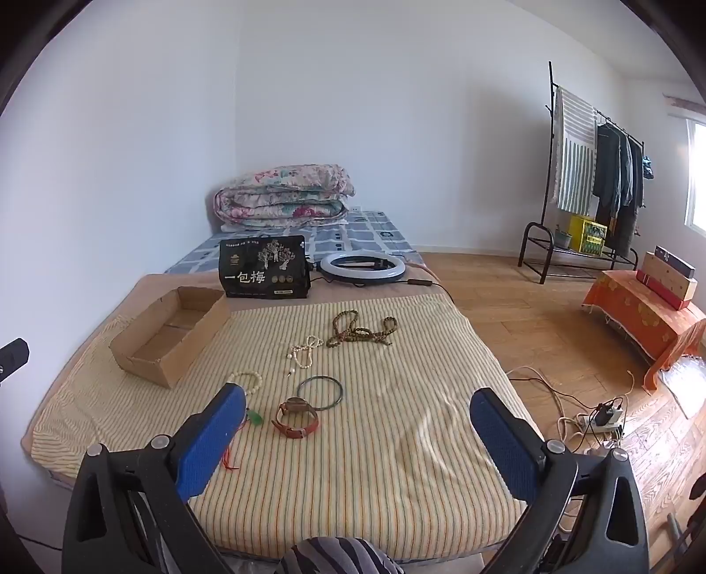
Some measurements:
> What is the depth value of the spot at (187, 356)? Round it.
Approximately 42 cm.
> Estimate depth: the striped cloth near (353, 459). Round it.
30 cm, roughly.
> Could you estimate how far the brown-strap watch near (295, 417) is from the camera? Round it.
About 36 cm.
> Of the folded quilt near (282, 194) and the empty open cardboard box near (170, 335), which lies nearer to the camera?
The empty open cardboard box is nearer the lens.
